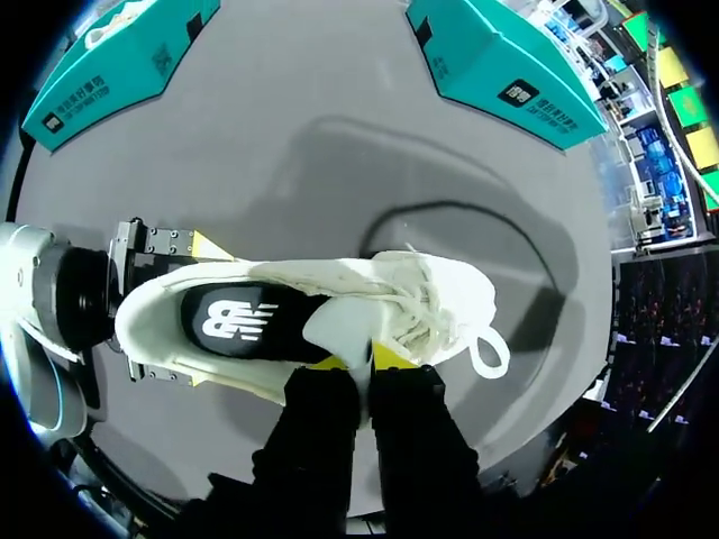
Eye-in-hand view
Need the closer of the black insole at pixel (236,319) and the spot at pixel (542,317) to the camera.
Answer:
Going with the black insole at pixel (236,319).
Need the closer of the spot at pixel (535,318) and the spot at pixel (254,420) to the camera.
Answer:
Going with the spot at pixel (254,420).
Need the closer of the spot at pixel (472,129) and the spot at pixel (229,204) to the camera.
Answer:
Going with the spot at pixel (229,204).
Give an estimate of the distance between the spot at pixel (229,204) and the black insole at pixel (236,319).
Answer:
Estimated: 11.1 centimeters.
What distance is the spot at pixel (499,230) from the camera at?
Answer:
Around 27.4 centimeters.
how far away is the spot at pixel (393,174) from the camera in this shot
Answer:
Its depth is about 24.2 centimeters.
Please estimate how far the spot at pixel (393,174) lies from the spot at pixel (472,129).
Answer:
Looks like 16.3 centimeters.
